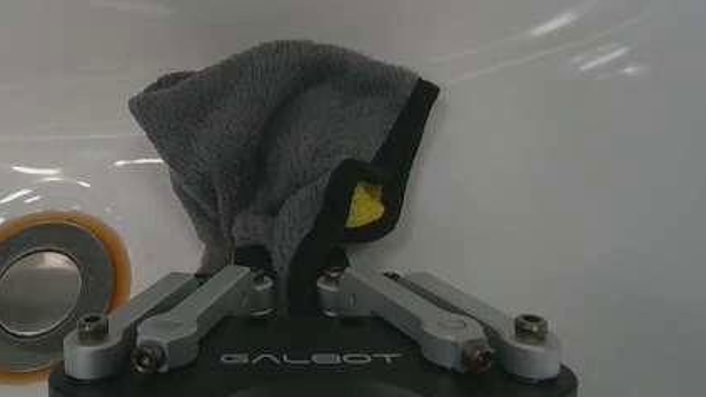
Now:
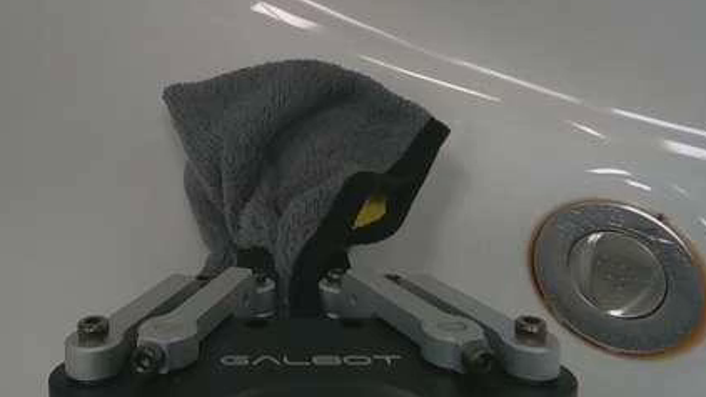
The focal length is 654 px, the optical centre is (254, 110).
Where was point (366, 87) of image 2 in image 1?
moved
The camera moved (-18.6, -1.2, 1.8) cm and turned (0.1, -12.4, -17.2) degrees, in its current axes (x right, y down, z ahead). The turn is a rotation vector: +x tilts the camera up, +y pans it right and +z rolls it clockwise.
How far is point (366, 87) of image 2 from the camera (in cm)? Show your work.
Same point in image 1: it moved, so can't triangulate
Depth ~ 22.7 cm
